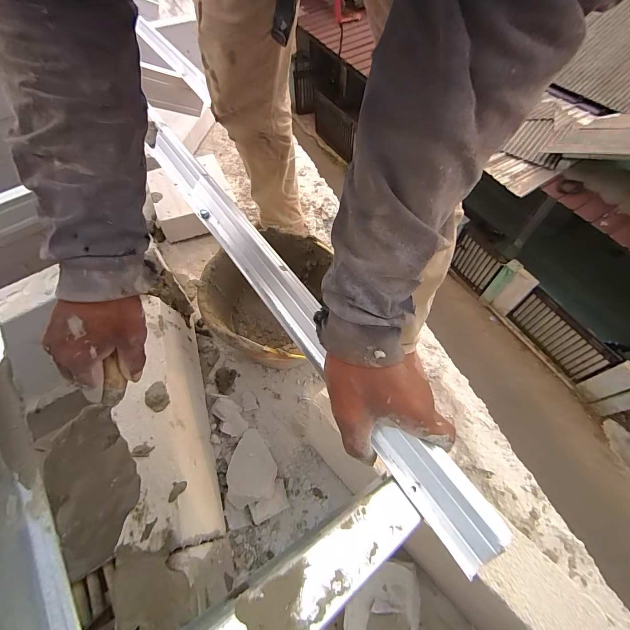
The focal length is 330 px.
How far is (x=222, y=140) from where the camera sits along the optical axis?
1147 mm

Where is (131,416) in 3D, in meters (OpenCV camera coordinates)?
(-0.240, 0.133, 0.428)

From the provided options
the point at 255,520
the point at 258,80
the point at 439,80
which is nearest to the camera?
the point at 439,80

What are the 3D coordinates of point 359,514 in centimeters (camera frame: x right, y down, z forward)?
(2.9, 13.0, 21.2)

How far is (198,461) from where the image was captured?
487mm

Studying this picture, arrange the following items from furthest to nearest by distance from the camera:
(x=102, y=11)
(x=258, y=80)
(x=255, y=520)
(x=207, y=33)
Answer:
(x=255, y=520) → (x=258, y=80) → (x=207, y=33) → (x=102, y=11)

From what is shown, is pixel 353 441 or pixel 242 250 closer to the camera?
pixel 353 441

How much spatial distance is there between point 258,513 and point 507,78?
0.61 meters

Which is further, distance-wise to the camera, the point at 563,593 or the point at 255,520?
the point at 255,520

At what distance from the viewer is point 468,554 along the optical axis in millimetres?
221

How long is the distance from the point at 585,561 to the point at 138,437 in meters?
0.70

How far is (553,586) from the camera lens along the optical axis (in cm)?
35.5

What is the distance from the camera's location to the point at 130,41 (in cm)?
25.8

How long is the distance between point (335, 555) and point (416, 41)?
28.0 centimetres

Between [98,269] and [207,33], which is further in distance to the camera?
[207,33]

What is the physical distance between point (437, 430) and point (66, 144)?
0.34 metres

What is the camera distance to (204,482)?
0.48 metres

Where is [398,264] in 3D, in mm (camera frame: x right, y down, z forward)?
(53, -32, 207)

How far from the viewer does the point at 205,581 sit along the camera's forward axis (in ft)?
1.25

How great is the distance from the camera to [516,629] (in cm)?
43.9

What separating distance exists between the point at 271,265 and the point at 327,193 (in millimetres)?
659

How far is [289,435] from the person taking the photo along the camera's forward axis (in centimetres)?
63.6

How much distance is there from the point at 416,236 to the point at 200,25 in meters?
0.45
